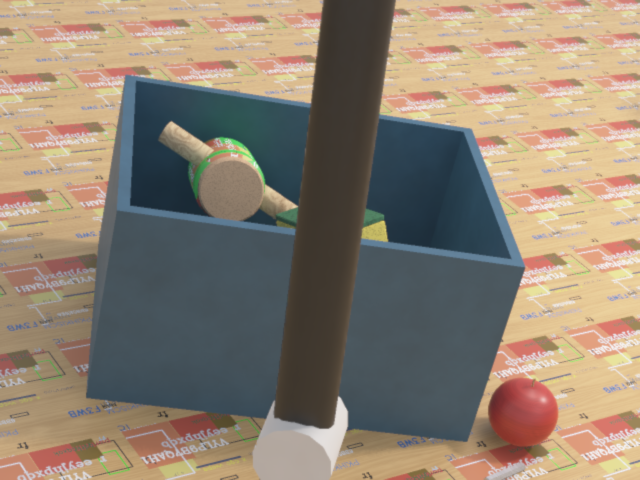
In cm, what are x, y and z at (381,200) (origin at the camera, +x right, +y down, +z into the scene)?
(7.2, -4.6, 170.6)

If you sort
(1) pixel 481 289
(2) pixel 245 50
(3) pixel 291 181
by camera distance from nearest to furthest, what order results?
1. (1) pixel 481 289
2. (3) pixel 291 181
3. (2) pixel 245 50

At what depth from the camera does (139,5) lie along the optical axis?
236.0 centimetres

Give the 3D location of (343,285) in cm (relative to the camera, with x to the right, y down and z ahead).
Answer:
(1.7, 3.3, 107.3)

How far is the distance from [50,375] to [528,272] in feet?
2.222

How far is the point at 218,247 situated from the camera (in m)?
1.383

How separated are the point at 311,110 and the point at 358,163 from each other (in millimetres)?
50

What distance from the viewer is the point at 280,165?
167.0 centimetres

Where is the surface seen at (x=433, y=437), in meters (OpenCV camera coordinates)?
(0.119, 0.207, 1.526)

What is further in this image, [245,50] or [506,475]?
[245,50]

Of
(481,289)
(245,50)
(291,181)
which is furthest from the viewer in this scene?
(245,50)

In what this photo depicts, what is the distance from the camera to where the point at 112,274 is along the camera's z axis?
4.554 ft

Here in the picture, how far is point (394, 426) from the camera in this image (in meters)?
1.514

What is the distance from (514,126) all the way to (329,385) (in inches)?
48.01

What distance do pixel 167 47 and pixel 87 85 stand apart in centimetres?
21.1

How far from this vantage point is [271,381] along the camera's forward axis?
57.88 inches

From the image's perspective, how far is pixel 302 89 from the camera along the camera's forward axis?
2214 mm

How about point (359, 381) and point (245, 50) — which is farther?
point (245, 50)

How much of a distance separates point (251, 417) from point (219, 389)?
4.9 cm

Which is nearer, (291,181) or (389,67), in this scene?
(291,181)

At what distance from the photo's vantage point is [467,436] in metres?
1.530

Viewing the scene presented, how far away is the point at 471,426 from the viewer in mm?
1523

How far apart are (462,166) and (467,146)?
2.4 cm
